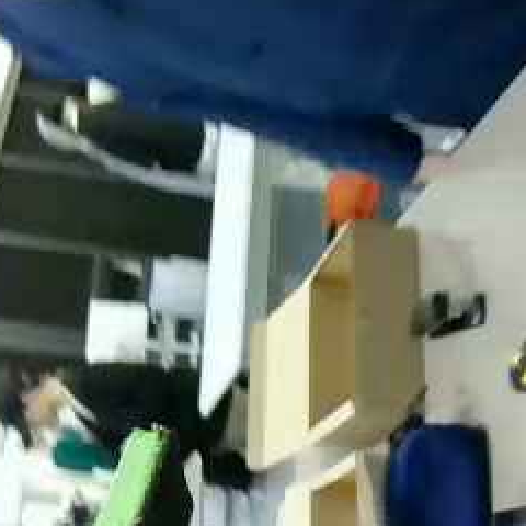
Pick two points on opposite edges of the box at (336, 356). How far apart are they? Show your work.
True size: about 26.7 cm
Edge pixels: (336, 239), (336, 448)
Size in the image = 448 - 239 = 209 px
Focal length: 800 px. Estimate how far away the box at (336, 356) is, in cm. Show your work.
Depth = focal length * true size / size in the image = 800 * 26.7 / 209 = 102.2 cm
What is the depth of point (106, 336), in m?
5.259
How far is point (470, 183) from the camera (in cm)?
86.0
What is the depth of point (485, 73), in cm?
84.2
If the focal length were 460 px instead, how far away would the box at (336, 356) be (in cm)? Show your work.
Depth = focal length * true size / size in the image = 460 * 26.7 / 209 = 58.8 cm
